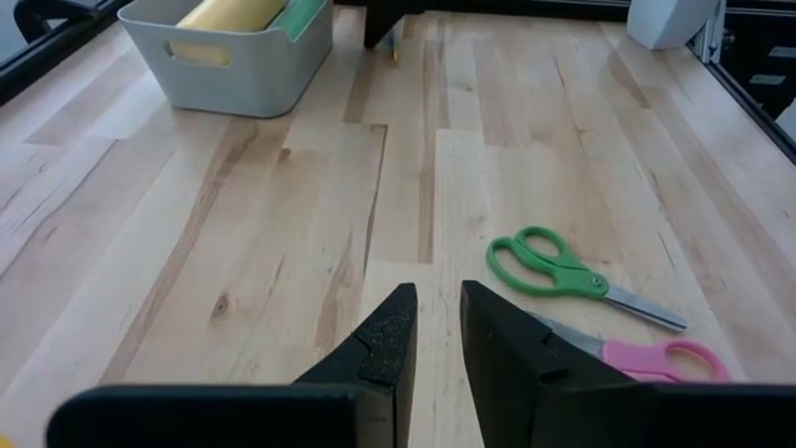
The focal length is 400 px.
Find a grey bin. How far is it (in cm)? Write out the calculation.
Location: (253, 87)
Edges: (143, 58), (323, 58)
Size in the image = 323 − 143 = 180 px
Physical size ≈ 16.8 cm
Distance = focal length × physical size ÷ size in the image = 400 × 16.8 ÷ 180 = 37.3 cm
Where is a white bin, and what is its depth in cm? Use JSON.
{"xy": [664, 20], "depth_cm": 46.7}
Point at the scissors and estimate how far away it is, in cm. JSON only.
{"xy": [578, 281], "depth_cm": 25.7}
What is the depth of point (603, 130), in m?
0.381
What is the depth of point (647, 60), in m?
0.484
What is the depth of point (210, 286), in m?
0.253
